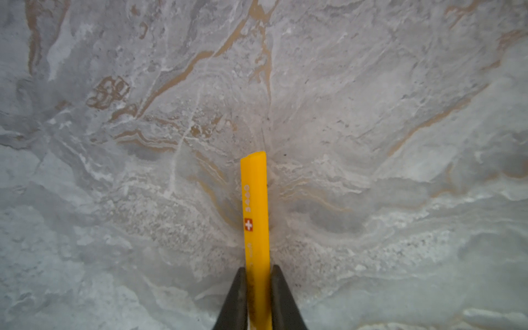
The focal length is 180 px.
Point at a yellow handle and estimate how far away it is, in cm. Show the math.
Pixel: (253, 163)
Edges: (244, 241), (268, 240)
Span in pixels = √((268 - 244)² + (241 - 240)²) = 24 px
True span ≈ 1.1 cm
Depth = focal length × true span / span in pixels = 180 × 1.1 / 24 = 8.3 cm
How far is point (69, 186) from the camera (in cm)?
10.0
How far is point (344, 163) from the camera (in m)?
0.10
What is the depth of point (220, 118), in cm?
10.1
